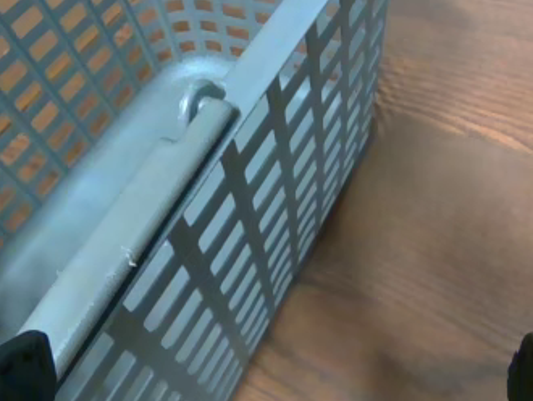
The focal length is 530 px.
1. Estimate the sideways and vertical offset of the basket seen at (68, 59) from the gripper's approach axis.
17.3 cm left and 3.1 cm down
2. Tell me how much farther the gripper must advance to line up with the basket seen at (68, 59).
around 35.7 cm
